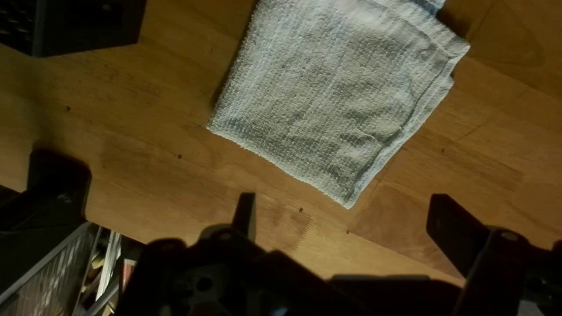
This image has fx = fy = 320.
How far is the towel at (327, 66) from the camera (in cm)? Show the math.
Real size ≈ 19.8 cm
Edges: (250, 23), (424, 121)
Size in the image = √((424 - 250)² + (121 - 23)²) = 200 px
Depth = focal length · real size / size in the image = 320 · 19.8 / 200 = 31.7 cm
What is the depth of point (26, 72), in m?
0.37
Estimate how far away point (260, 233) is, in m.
0.42
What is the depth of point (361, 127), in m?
0.34
